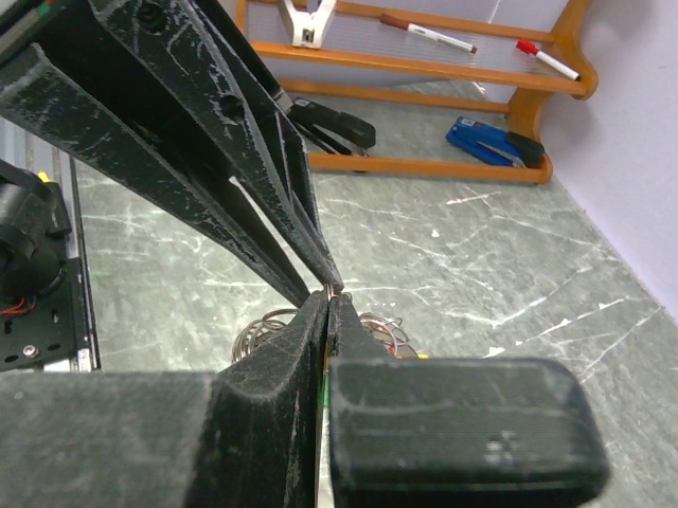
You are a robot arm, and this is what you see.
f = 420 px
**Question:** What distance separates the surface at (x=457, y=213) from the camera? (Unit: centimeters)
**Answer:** Approx. 62.3 cm.

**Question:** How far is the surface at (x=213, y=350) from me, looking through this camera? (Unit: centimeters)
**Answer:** Approx. 44.6 cm.

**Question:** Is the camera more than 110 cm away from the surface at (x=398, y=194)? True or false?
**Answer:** False.

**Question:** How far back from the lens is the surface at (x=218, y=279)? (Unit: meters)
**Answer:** Approx. 0.492 m.

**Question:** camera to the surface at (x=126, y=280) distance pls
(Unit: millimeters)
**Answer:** Approx. 470 mm.

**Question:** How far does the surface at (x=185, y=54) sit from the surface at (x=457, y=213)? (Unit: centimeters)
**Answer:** Approx. 54.4 cm.

